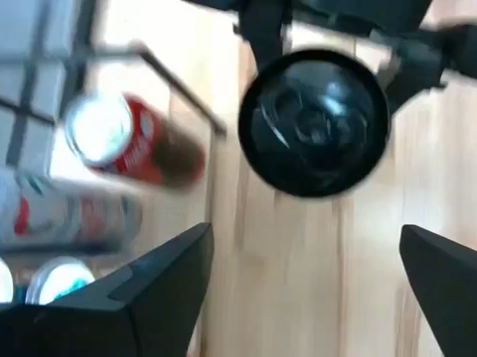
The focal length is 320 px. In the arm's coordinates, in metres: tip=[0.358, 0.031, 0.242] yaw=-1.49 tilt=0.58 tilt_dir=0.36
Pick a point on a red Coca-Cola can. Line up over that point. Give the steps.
Red Coca-Cola can: at (128, 143)
Going straight down, the gripper lands at: (330, 246)
Offset right in the picture ≈ -0.131 m
Offset up in the picture ≈ 0.069 m
Picture right, in the arm's axes = (cos(yaw), sin(yaw)) = (cos(-1.49), sin(-1.49)) = (0.081, -0.997)
Picture up, in the arm's axes = (-sin(yaw), cos(yaw)) = (0.997, 0.081)
Move = offset right · picture right + offset up · picture up = -0.131 · (0.081, -0.997) + 0.069 · (0.997, 0.081) = (0.058, 0.136) m
Target = tip + move = (0.358, 0.031) + (0.058, 0.136) = (0.416, 0.167) m
Distance to move = √(0.058² + 0.136²) = 0.148 m
Already lined up (within 0.02 m)? 0.148 ≥ 0.02, so no
